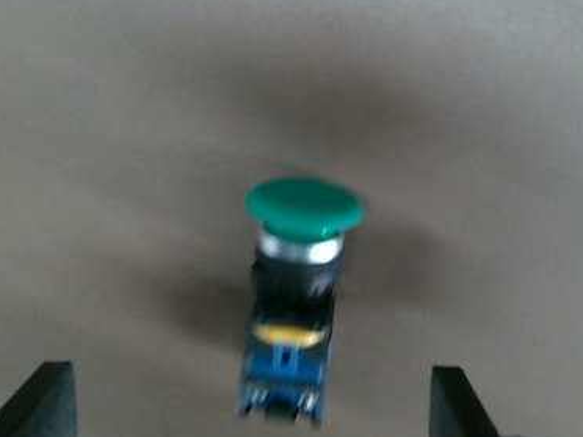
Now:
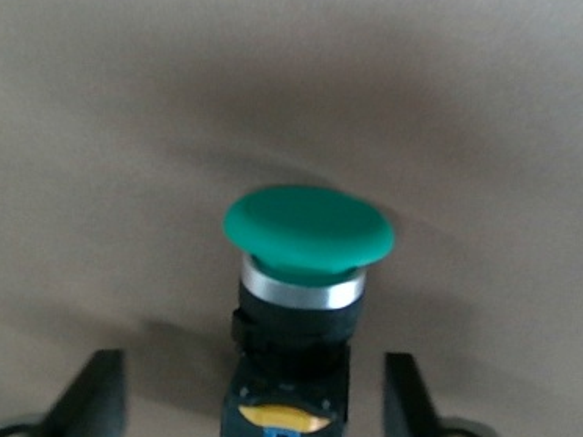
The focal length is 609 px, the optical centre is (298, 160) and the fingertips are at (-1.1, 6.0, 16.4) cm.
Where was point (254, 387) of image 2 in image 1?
[266, 316]
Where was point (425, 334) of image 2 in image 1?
[394, 269]
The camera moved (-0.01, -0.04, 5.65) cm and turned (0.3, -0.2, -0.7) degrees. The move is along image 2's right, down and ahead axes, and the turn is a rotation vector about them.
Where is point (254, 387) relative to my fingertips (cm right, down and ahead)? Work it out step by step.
In image 1: (266, 316)
Lens distortion: small
With the camera's turn undone = (266, 316) rotated by (-0.3, 0.2, 0.7) degrees = (266, 319)
Disparity in y = 319 - 387 = -68 px
Pixels from centre = 319 - 160 = 159 px
Depth = (focal length * move down - pixels from centre * move ahead) / disparity = (609 * (-0.04) - 159 * 5.65) / (-68) = (-24.36 - 898.35) / (-68) = -922.71 / (-68) = 13.6 cm
Right of the camera = (x - centre x) * depth / focal length = (254 - 298) * 13.6 / 609 = -1.0 cm
Down from the camera = (y - centre y) * depth / focal length = (387 - 160) * 13.6 / 609 = 5.1 cm
From the fingertips = (right, down, depth) - fingertips = (-1.0, 5.1, 13.6) - (-1.1, 6.0, 16.4) = (0.1, -0.9, -2.8) cm
Would the fingertips close on that exact spot? maybe
